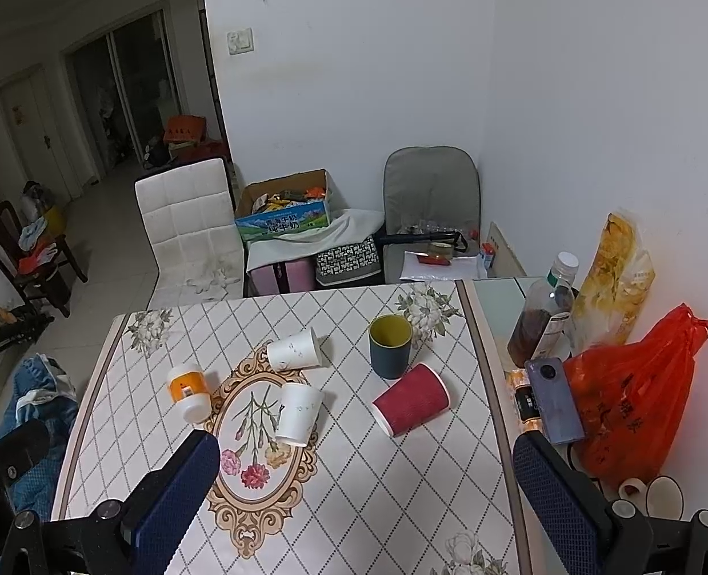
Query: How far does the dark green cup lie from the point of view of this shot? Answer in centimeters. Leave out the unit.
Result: 57.5
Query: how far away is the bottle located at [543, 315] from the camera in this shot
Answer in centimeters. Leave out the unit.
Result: 55.7
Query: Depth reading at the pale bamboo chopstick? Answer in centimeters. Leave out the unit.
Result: not in frame
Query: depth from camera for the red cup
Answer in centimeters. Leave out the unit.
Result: 53.6
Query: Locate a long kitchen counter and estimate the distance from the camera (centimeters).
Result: can't see any long kitchen counter
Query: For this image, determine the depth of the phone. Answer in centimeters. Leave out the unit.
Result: 50.9
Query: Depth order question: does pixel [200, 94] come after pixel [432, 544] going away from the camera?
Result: yes
